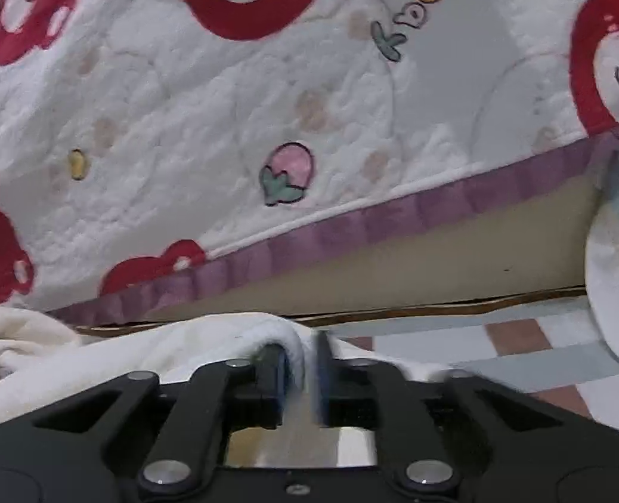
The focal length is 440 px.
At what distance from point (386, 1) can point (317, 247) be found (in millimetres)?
296

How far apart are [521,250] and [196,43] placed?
0.462m

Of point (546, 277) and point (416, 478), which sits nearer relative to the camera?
point (416, 478)

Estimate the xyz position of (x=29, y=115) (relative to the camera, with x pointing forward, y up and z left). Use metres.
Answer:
(0.502, 0.186, 0.385)

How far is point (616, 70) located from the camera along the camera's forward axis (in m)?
0.384

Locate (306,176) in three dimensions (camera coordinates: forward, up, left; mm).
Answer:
(503, 85, 3)

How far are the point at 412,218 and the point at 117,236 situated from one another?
37.7 centimetres

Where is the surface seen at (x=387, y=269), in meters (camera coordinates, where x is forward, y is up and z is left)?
(0.528, -0.022, -0.094)

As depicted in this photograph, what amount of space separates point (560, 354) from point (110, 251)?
571 millimetres

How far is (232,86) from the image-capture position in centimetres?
47.4

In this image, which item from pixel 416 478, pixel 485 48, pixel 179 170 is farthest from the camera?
pixel 179 170

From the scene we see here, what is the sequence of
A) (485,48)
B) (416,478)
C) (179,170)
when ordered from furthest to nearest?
1. (179,170)
2. (485,48)
3. (416,478)

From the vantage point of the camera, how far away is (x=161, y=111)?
1.608 feet

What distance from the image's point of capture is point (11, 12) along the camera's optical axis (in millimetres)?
482

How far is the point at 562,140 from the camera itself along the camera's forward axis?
42.8 centimetres

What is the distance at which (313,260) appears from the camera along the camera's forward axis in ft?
1.727

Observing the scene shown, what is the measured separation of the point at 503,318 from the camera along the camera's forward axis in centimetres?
49.9

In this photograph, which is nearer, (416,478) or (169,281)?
(416,478)

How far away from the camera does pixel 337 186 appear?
19.68 inches

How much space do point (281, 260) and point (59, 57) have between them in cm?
40.2

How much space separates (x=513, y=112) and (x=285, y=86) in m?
0.257

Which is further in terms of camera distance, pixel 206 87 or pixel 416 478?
pixel 206 87

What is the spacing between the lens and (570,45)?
39.5 cm
